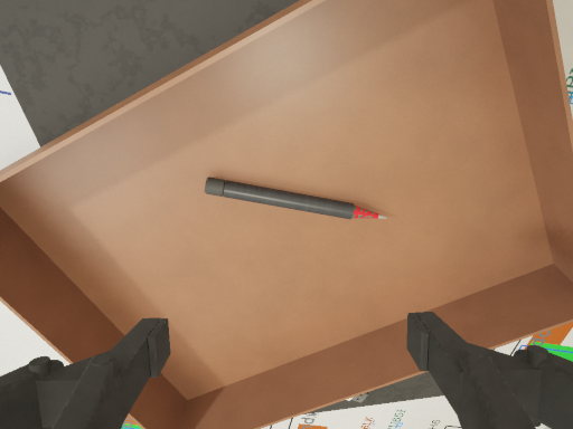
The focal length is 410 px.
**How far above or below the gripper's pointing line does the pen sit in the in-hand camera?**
2.5 cm up

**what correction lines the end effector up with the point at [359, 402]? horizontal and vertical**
6.6 cm right, then 16.9 cm down

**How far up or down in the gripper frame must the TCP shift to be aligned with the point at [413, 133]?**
6.5 cm up

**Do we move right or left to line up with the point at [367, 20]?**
right

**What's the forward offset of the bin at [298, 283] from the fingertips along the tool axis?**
roughly 15.9 cm

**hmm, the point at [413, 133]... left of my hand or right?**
right

